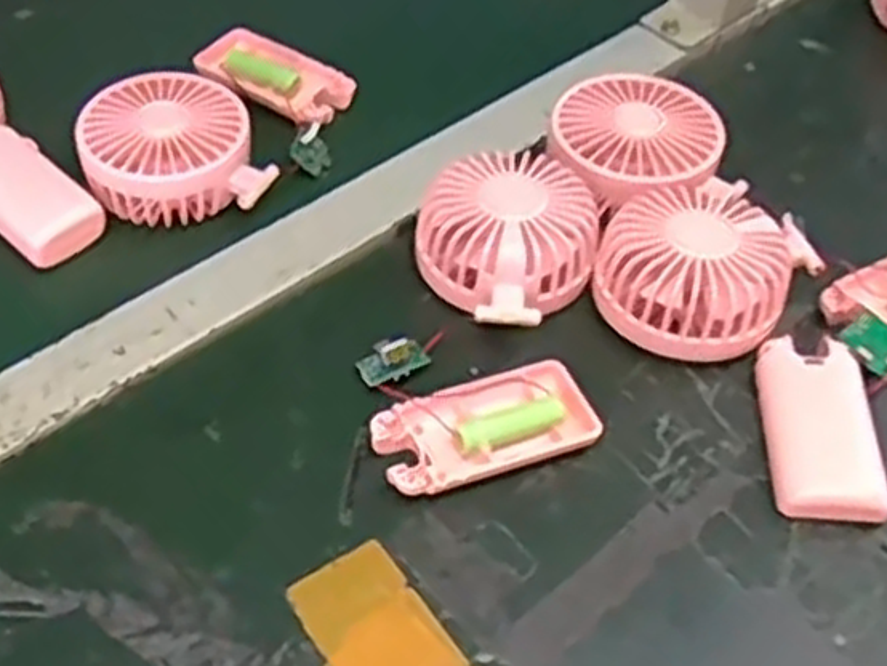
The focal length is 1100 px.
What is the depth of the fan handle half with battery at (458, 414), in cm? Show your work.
Endpoints: (373, 452), (580, 388)
Actual span ≈ 9.4 cm
Span in pixels = sqrt((580 - 373)^2 + (452 - 388)^2) = 217 px
Distance from the camera = focal length * actual span / span in pixels = 1100 * 9.4 / 217 = 47.6 cm
